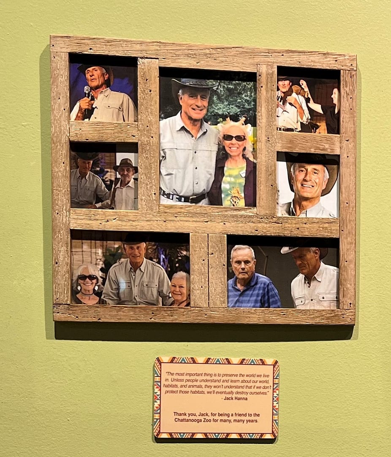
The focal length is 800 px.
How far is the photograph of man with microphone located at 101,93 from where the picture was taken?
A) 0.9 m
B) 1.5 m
B) 1.5 m
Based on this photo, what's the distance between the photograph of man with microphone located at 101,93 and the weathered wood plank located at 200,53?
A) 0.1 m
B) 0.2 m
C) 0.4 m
B) 0.2 m
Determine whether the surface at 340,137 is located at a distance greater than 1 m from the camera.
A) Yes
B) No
A) Yes
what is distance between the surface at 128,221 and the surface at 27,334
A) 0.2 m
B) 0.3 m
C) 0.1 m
B) 0.3 m
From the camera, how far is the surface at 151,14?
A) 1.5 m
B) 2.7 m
A) 1.5 m
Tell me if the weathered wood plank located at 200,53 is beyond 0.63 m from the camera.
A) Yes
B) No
A) Yes
